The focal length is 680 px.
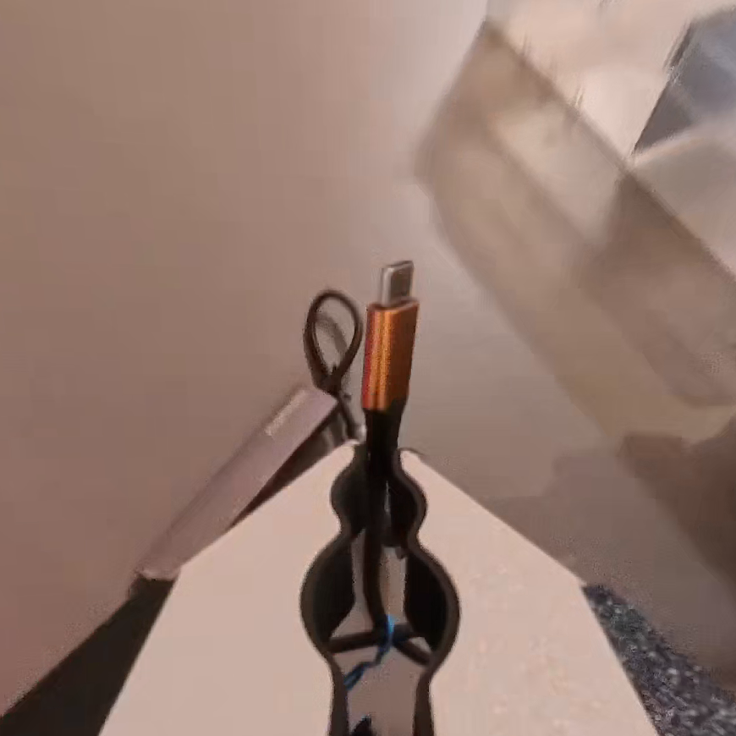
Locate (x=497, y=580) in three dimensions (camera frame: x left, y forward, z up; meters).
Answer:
(-0.018, 0.092, -0.031)

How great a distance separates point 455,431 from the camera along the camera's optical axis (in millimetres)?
305

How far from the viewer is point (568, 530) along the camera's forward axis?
0.928 ft

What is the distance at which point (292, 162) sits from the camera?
384mm

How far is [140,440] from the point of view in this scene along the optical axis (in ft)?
0.940

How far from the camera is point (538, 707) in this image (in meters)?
0.070

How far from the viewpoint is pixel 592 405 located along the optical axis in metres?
0.320

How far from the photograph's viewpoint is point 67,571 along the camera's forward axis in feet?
0.827

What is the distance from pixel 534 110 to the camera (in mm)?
427

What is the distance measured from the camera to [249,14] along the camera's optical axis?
17.42 inches
